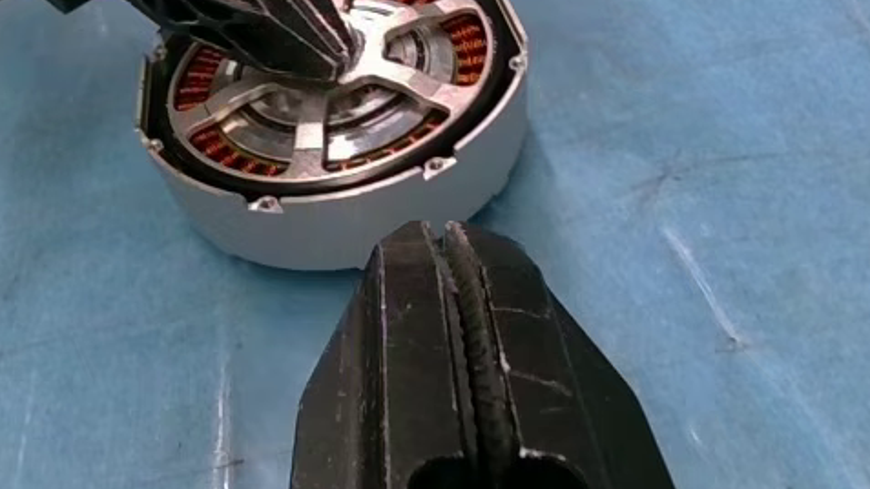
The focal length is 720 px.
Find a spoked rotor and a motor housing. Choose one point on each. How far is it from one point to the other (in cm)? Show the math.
Spoked rotor: at (329, 103), depth ≈ 15.6 cm
Motor housing: at (347, 207), depth ≈ 14.2 cm
Gap across the image ≈ 2.2 cm
Depth gap = 15.6 − 14.2 = 1.4 cm
Distance = √(gap across the image² + depth gap²) = √(2.2² + 1.4²) = 2.6 cm
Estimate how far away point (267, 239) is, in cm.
15.0
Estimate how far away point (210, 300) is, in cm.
17.2
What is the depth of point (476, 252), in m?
0.083
